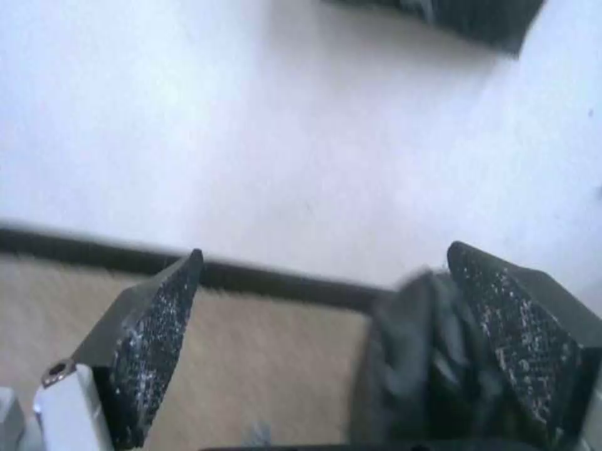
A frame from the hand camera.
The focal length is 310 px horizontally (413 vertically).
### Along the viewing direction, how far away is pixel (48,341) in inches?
approximately 16 inches

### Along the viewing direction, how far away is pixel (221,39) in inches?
approximately 15 inches

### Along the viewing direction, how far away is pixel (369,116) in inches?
approximately 17 inches

